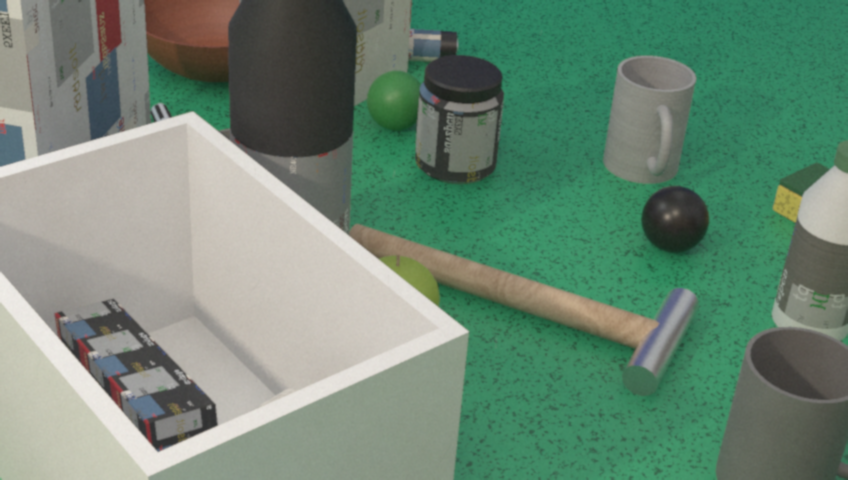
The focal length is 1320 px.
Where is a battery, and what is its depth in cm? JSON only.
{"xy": [431, 44], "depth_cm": 137.5}
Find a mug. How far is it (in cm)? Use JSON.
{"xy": [648, 119], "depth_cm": 118.1}
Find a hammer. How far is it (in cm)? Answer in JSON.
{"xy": [557, 305], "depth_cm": 101.6}
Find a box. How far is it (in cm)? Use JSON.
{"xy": [136, 373], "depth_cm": 79.9}
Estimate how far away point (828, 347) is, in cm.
87.1
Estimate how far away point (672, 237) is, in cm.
109.3
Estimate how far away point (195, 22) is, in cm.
139.3
